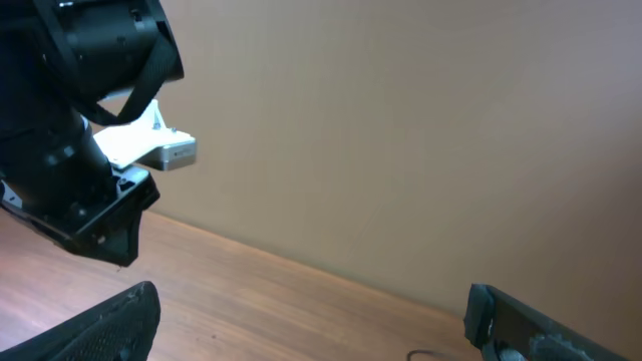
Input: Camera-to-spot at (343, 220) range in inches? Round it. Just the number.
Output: 28
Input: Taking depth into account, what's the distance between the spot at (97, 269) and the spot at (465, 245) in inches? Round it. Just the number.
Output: 29
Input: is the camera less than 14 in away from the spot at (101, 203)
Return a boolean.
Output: true
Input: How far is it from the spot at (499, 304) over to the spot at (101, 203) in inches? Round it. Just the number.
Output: 9
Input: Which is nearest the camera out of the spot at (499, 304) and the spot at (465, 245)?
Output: spot at (499, 304)
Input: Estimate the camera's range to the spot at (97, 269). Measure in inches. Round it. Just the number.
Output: 26
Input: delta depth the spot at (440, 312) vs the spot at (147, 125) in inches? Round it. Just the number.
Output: 16
